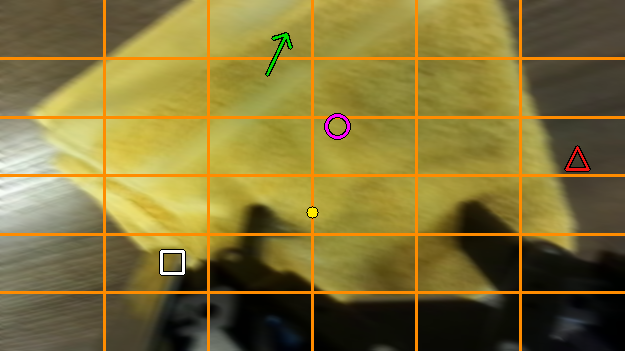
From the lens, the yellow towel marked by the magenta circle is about 0.146 m away.
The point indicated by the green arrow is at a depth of 0.132 m.
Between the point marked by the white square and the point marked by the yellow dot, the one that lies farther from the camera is the point marked by the yellow dot.
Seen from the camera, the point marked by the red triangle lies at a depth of 0.159 m.
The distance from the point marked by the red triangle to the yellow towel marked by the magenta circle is 0.109 m.
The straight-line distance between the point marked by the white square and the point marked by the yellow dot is 0.065 m.
